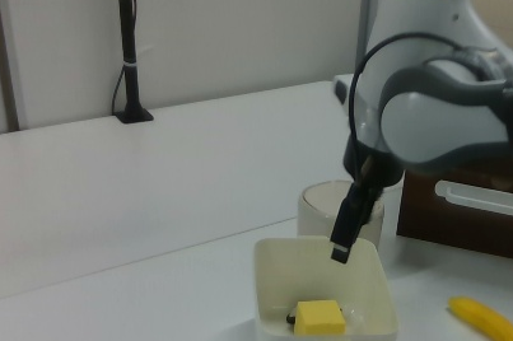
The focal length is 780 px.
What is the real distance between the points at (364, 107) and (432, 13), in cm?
12.8
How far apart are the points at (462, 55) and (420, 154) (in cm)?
11.0
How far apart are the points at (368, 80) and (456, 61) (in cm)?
12.8
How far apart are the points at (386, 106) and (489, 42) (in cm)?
13.2
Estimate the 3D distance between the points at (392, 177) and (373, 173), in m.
0.024
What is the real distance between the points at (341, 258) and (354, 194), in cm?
8.8
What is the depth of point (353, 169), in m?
0.890
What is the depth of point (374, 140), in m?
0.845
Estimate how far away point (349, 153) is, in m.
0.889
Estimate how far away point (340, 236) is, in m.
0.913
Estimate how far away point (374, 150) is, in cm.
88.9
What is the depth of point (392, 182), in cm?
89.7
